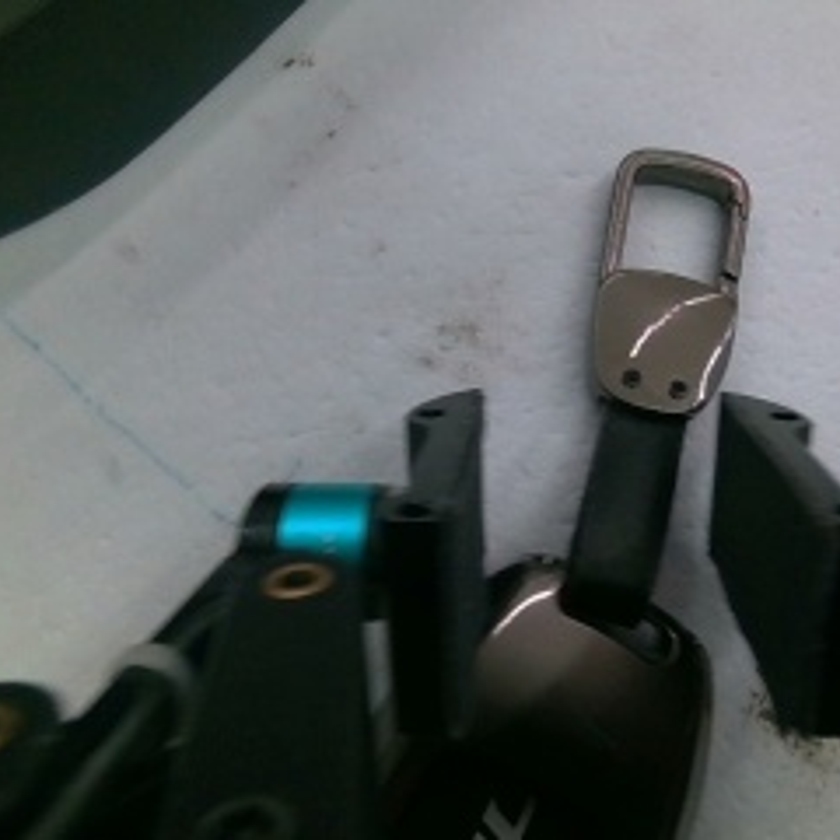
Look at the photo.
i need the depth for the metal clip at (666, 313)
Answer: 11.0 centimeters.
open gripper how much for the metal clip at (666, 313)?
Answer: 2.0 centimeters.
